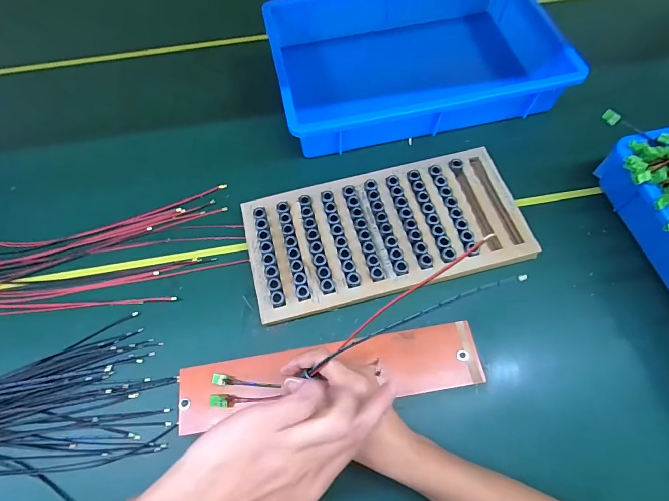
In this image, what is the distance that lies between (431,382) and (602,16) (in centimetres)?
69.2

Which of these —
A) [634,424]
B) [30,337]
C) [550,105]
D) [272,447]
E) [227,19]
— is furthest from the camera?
[227,19]

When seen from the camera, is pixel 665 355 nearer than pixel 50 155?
Yes

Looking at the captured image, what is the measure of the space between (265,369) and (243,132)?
15.26 inches

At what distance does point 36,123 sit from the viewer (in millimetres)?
583

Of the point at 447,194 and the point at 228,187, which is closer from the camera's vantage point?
the point at 447,194

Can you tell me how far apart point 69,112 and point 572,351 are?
808 mm

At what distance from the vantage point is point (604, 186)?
491 mm

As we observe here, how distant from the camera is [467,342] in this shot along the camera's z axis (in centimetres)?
42.7

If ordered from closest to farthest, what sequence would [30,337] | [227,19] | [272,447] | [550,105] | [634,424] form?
[272,447], [634,424], [30,337], [550,105], [227,19]

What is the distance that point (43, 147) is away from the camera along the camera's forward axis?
0.574 m

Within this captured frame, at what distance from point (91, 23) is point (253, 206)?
0.640 meters

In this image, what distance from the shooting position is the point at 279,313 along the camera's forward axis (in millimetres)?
437

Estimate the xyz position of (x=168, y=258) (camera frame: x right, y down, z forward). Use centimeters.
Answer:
(-22.6, 1.2, 49.4)

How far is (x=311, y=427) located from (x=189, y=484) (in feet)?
0.291

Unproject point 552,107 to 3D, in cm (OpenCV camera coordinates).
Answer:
(33.7, -22.2, 55.9)

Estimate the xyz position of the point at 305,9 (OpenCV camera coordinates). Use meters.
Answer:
(-0.050, -0.409, 0.615)

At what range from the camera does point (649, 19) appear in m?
0.596

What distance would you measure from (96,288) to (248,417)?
13.75 inches

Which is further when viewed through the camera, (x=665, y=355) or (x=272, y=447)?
(x=665, y=355)

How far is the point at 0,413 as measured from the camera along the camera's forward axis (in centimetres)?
40.5

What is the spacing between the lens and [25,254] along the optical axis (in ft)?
1.636

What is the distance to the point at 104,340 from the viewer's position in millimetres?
448
